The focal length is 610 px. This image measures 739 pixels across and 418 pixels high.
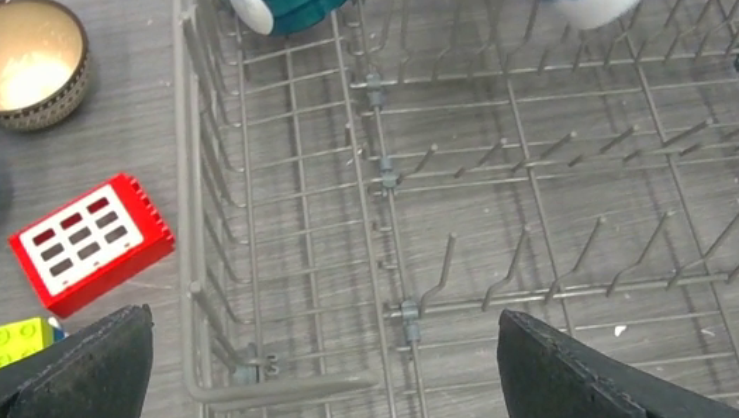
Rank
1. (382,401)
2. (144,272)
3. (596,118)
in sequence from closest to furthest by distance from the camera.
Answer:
(382,401)
(144,272)
(596,118)

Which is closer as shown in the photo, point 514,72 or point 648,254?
point 648,254

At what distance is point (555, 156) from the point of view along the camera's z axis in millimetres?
511

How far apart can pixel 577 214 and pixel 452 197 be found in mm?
99

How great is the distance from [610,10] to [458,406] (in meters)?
0.275

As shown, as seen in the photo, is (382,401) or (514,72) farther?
(514,72)

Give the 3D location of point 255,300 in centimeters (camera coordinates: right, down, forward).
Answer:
(-8.3, 6.7, 43.4)

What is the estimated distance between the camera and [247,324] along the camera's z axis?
438 mm

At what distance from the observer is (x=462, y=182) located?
497 millimetres

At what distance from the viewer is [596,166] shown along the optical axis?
510 mm

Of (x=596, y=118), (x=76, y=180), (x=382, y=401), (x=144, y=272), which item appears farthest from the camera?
(x=596, y=118)

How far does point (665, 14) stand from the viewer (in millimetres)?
579

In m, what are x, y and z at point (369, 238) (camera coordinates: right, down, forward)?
(-0.001, 0.023, 0.467)

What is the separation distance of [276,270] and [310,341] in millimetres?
60

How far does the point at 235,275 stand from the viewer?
41.0cm

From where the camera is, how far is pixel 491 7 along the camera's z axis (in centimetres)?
57.3

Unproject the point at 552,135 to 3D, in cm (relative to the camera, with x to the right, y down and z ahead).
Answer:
(15.1, -6.0, 52.0)

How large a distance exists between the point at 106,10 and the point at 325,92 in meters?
0.220

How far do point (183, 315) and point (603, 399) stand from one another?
0.492 feet

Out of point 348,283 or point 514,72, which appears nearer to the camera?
point 348,283

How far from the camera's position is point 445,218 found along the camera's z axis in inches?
18.98

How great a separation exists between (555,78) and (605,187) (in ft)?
0.357

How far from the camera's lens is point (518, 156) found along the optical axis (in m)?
0.510
